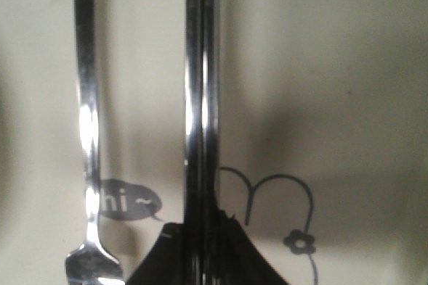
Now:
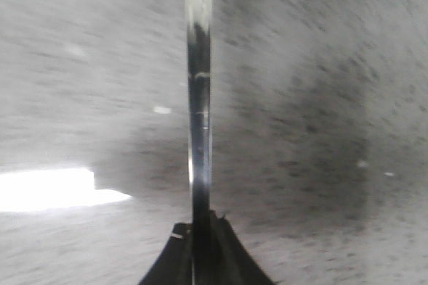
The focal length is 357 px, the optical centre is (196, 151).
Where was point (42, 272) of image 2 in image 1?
out of view
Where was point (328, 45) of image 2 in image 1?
out of view
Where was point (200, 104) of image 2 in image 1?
moved
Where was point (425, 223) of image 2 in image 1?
out of view
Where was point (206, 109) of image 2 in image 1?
moved
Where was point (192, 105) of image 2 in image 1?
moved
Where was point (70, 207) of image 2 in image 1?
out of view
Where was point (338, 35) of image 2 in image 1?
out of view
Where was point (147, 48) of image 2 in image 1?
out of view
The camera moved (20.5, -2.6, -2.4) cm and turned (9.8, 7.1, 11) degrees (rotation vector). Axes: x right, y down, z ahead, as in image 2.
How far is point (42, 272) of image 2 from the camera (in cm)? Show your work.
Same point in image 1: out of view, so can't triangulate
Depth ≈ 16.1 cm
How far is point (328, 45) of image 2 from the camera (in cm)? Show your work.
Same point in image 1: out of view, so can't triangulate
Depth ≈ 14.3 cm
